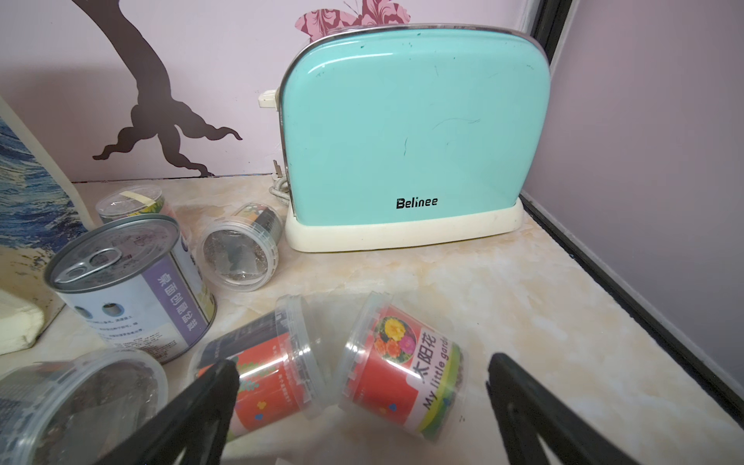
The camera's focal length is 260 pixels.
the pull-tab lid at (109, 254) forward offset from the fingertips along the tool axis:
8.9 centimeters
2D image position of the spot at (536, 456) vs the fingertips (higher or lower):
lower
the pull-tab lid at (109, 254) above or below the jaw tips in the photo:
above
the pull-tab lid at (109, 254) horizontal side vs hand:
left
